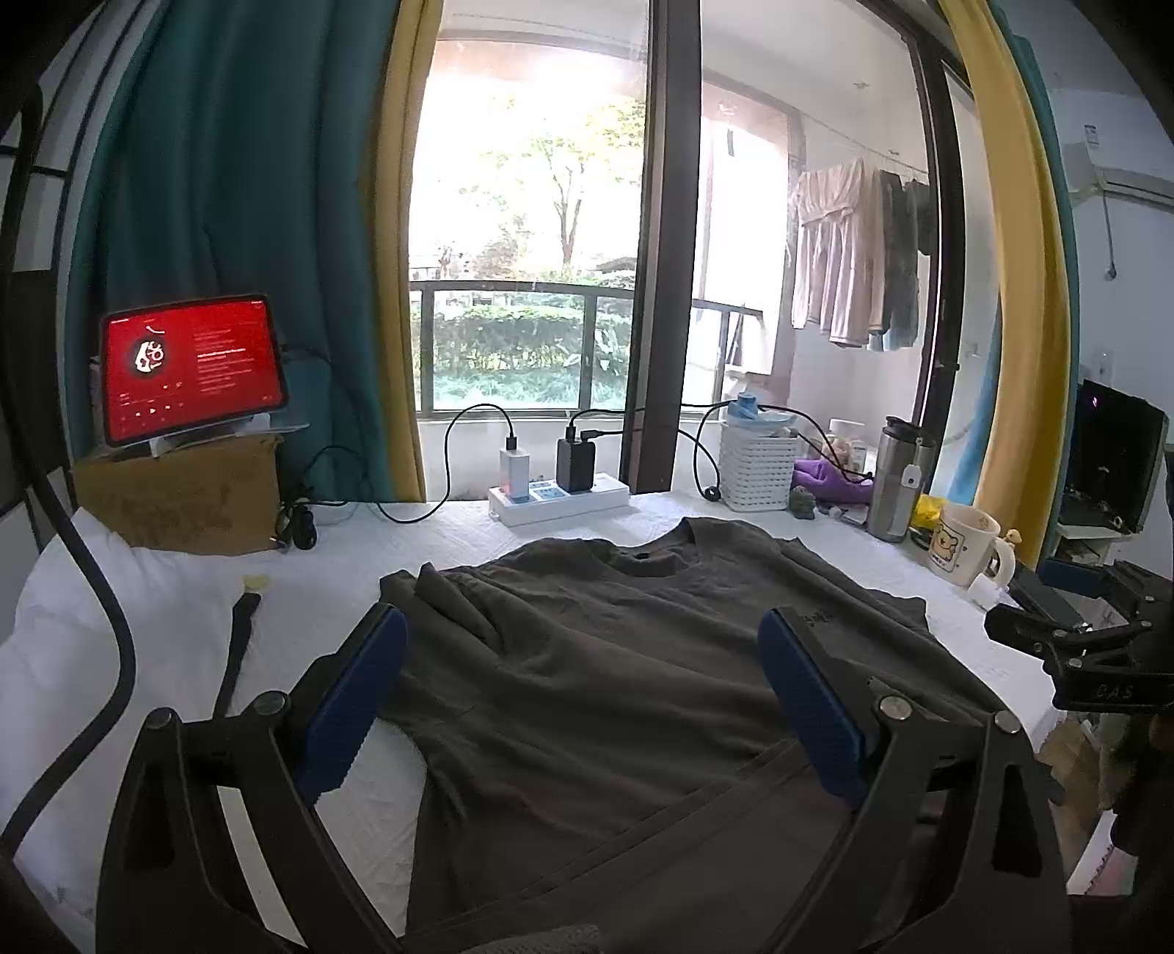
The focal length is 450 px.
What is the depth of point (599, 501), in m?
0.625
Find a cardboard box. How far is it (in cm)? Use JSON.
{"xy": [202, 498], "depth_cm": 35.7}
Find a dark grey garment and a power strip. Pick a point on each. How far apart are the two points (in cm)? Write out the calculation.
Dark grey garment: pixel (621, 776), depth ≈ 23.4 cm
Power strip: pixel (548, 501), depth ≈ 58.7 cm
Difference in the image plane ≈ 17.1 cm
Depth difference = 58.7 − 23.4 = 35.3 cm
Total distance = √(difference in the image plane² + depth difference²) = √(17.1² + 35.3²) = 39.2 cm
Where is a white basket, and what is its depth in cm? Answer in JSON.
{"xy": [756, 465], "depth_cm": 61.7}
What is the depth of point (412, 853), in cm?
16.8
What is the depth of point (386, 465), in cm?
56.4
